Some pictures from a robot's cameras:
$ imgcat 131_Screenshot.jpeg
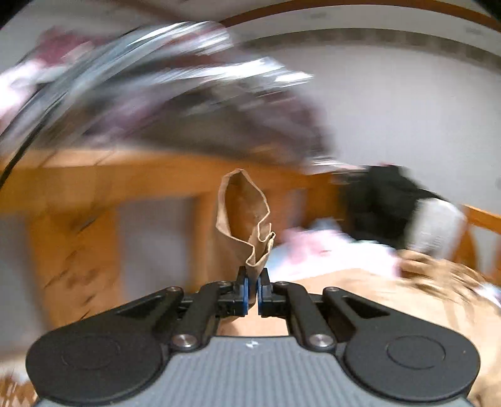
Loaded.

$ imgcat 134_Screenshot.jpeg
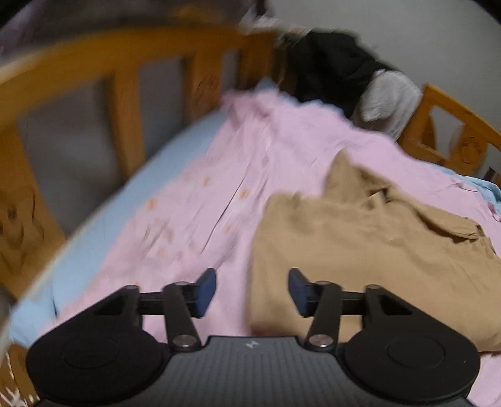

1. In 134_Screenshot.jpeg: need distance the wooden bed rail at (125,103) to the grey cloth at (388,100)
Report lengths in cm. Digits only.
106
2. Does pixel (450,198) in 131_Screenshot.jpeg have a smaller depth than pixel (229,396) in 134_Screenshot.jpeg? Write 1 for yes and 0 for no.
0
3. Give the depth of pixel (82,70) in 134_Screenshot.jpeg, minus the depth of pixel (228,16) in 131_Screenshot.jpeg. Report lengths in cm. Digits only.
-187
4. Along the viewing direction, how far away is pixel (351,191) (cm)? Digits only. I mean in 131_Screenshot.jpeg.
103
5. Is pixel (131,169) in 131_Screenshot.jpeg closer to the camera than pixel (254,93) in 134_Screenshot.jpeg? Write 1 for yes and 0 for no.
1
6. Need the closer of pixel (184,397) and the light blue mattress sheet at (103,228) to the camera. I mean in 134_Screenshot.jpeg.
pixel (184,397)
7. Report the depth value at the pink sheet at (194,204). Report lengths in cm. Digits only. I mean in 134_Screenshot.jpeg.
30
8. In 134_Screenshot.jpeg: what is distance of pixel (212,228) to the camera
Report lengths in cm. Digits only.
27
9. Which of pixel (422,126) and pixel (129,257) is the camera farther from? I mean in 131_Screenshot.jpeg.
pixel (422,126)
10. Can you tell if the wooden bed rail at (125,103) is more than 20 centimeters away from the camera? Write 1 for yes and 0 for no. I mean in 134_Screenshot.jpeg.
1
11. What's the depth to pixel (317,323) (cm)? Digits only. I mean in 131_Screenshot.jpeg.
7
